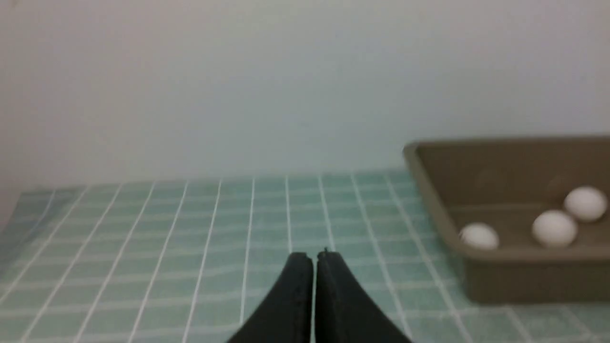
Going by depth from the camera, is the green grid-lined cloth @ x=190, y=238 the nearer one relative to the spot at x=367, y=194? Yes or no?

Yes

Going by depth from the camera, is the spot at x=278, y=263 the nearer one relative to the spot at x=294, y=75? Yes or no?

Yes

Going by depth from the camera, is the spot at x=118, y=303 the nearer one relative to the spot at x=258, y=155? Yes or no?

Yes

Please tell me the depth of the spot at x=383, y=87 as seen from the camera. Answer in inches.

22.6 inches

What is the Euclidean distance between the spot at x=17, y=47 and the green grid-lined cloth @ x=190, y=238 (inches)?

12.5 inches

